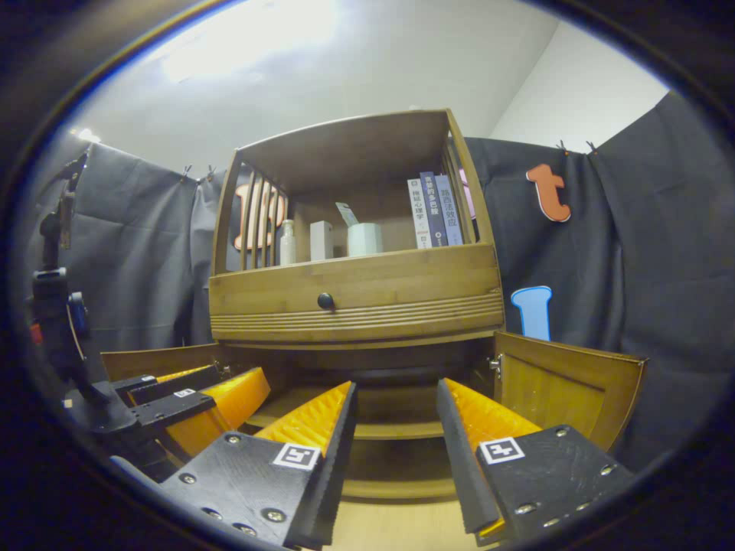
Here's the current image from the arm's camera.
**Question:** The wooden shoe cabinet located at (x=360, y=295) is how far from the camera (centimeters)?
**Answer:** Maybe 35.9 cm.

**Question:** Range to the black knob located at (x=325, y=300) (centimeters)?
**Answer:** I'd say 35.0 cm.

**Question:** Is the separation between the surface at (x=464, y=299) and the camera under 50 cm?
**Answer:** yes

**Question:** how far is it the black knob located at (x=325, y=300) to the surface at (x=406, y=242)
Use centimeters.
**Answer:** I'd say 41.7 cm.

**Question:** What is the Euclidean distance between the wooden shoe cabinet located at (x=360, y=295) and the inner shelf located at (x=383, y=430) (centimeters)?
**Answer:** I'd say 31.2 cm.

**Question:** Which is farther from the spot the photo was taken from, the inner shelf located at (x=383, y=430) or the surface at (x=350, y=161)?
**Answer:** The surface at (x=350, y=161), I'd say.

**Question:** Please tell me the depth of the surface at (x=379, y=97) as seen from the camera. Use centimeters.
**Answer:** It's 173.9 cm away.

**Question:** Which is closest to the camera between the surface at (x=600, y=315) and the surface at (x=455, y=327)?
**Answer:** The surface at (x=455, y=327), it seems.

